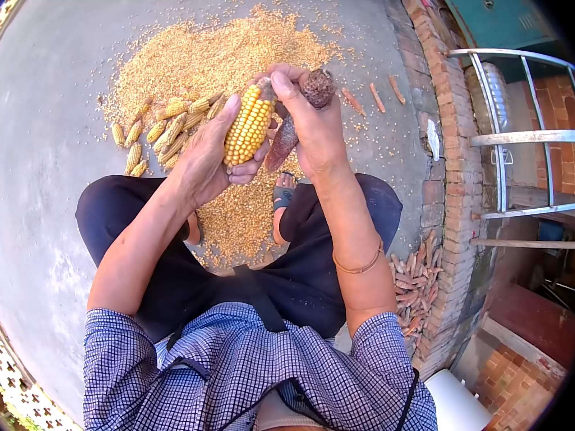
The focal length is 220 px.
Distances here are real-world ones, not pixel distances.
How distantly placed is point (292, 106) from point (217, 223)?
1.979 feet

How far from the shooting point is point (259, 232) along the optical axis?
0.77 m

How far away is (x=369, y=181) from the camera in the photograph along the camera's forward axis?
0.32 m

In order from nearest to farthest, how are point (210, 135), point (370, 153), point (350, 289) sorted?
point (210, 135) → point (350, 289) → point (370, 153)

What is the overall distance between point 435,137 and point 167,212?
111.8cm

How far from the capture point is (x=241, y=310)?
34.8cm

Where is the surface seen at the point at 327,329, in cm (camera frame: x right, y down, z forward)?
(7.9, 21.9, 38.1)

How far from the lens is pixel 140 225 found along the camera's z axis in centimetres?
21.3

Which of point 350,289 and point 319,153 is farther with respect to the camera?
point 350,289

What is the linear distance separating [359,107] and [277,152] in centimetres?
65.5

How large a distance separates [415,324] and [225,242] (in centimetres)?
106.6

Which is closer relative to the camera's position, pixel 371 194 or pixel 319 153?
pixel 319 153

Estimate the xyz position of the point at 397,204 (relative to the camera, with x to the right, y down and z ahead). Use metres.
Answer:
(0.172, -0.017, 0.316)

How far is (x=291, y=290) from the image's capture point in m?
0.38

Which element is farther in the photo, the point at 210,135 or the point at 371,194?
the point at 371,194

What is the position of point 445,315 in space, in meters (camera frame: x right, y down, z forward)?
(0.906, 0.556, 0.916)

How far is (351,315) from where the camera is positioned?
0.31 m

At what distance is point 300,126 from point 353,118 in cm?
68.2

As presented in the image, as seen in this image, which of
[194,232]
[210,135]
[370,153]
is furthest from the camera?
[370,153]

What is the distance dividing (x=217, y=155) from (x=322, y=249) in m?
0.23

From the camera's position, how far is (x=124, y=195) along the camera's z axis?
25.1 cm

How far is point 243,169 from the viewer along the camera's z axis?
23.6 cm

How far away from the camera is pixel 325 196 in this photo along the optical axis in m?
0.25
